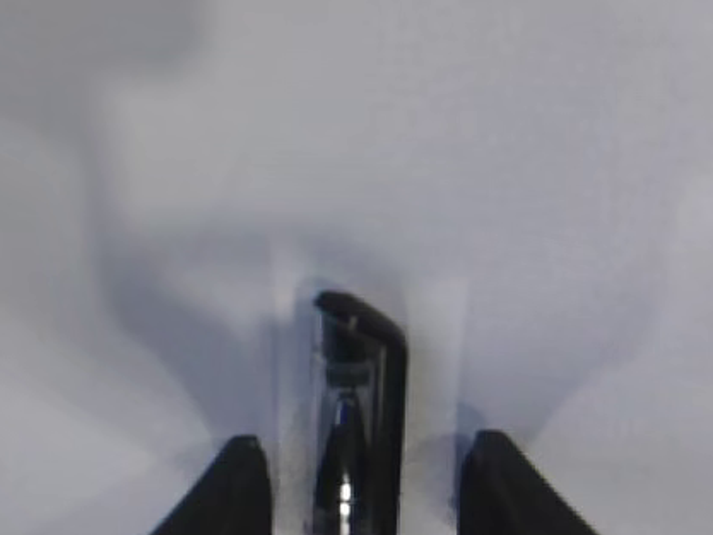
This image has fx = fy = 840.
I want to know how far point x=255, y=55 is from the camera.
About 11.0 centimetres.
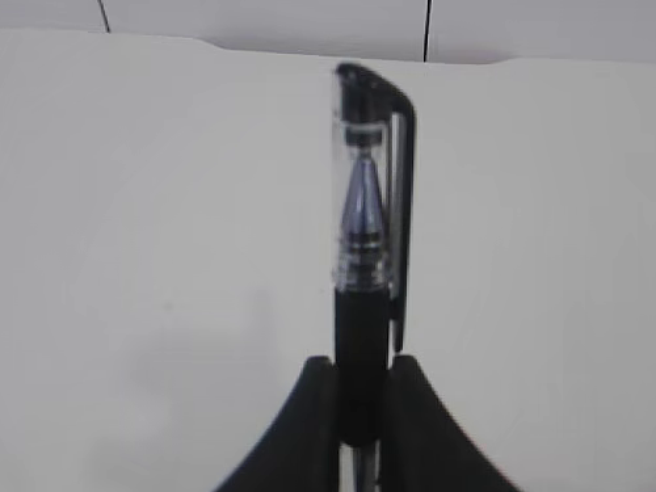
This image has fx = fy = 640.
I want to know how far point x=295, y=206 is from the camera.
About 58.2 centimetres.
